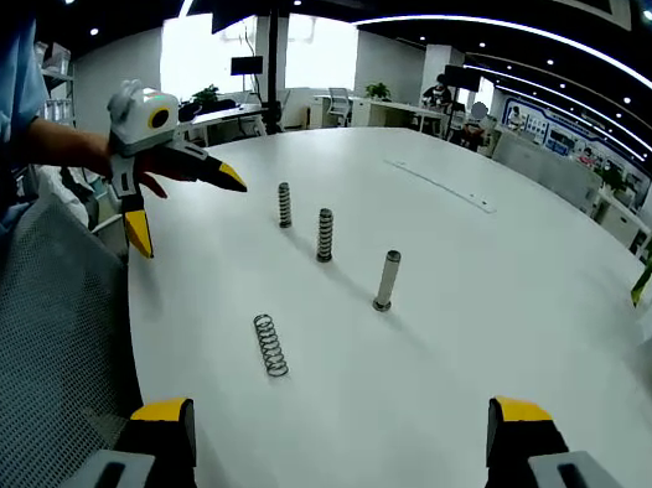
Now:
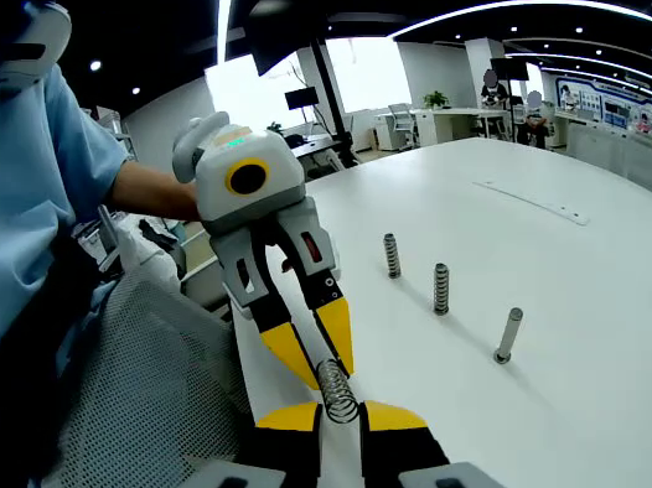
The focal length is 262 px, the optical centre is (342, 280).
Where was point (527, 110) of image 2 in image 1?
[467, 119]
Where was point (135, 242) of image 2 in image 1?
[54, 186]
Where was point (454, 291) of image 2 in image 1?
[340, 244]
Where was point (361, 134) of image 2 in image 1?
[294, 111]
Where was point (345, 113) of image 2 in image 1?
[283, 87]
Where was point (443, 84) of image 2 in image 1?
[390, 79]
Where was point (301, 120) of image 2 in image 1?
[240, 88]
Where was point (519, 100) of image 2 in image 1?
[462, 108]
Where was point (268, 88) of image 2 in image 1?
[217, 50]
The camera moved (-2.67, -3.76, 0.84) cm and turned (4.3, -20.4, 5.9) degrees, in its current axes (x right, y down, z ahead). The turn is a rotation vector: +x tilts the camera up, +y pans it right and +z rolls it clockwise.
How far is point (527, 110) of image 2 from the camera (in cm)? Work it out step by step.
In image 1: (467, 119)
Lens distortion: too large to triangulate
Depth by eye: about 264.2 cm
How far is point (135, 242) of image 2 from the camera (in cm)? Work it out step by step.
In image 1: (54, 186)
Lens distortion: too large to triangulate
Depth by eye: about 73.8 cm
